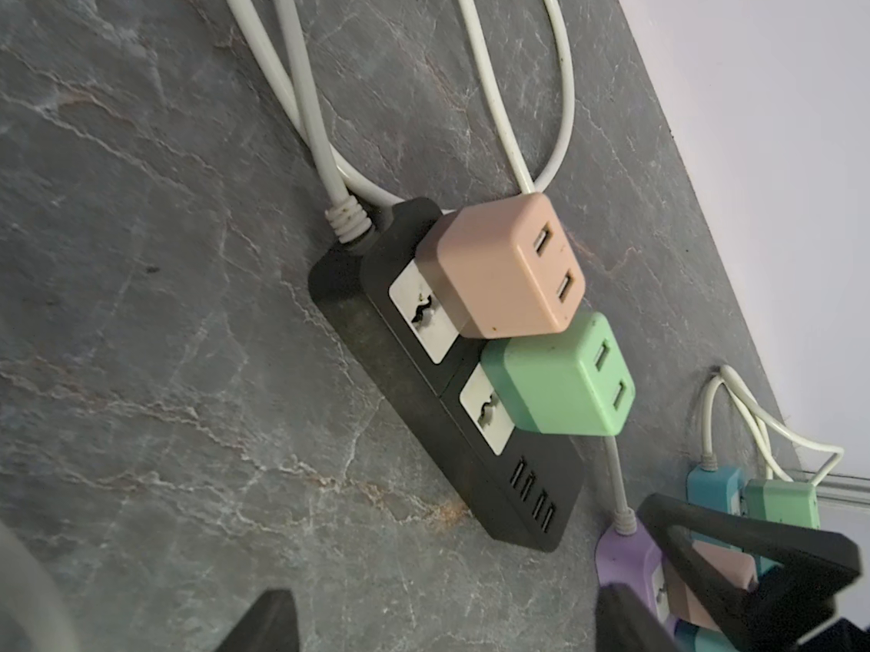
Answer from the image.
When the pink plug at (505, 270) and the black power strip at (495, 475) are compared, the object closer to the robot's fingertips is the pink plug.
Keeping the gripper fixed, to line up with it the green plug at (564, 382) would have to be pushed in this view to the left.
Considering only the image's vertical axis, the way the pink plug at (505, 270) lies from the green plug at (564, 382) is up.
